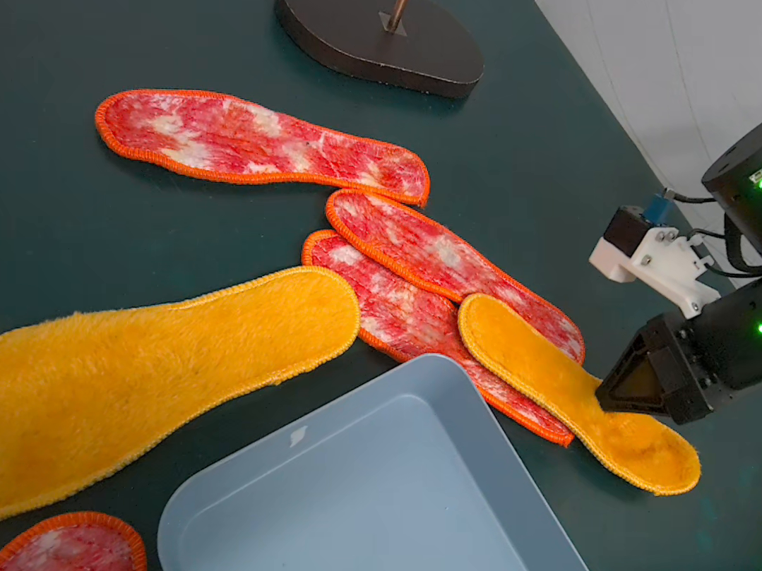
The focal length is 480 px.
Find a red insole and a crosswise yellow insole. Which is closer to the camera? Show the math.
Red insole: at (212, 137), depth ≈ 32.5 cm
Crosswise yellow insole: at (29, 419), depth ≈ 21.5 cm
Comparison: 21.5 < 32.5
Closer to the camera: crosswise yellow insole
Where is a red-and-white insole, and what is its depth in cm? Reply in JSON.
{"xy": [391, 231], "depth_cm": 35.5}
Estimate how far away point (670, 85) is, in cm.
62.7
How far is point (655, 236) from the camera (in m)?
0.323
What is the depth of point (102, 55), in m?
0.319
